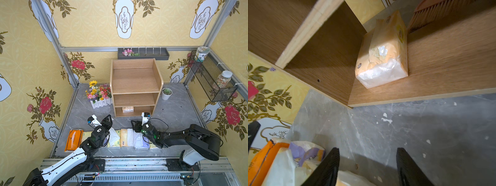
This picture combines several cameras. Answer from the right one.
> right shift needed to reach the tan tissue pack at x=383, y=56?
a. Yes
b. No
a. Yes
> How far should the end effector advance along its axis to be level with the tan tissue pack at x=383, y=56?
a. 24.0 cm
b. 10.7 cm
c. 36.0 cm
d. 16.1 cm
b. 10.7 cm
